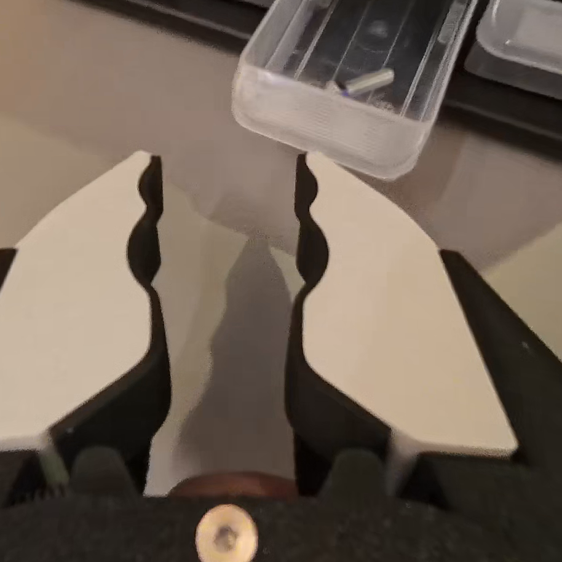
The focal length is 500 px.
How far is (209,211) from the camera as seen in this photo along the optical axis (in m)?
0.182

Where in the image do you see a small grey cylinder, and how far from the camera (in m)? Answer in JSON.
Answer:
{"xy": [370, 82], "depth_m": 0.174}

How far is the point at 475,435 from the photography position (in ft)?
0.230

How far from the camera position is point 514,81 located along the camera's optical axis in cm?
17.0

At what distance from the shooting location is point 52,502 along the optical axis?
54mm

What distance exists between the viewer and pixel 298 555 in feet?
0.178

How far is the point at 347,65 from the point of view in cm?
16.4

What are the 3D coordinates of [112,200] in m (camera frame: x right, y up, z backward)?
(-0.037, 0.019, -0.101)

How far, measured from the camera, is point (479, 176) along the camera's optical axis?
0.621 ft

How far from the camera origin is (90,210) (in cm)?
9.8
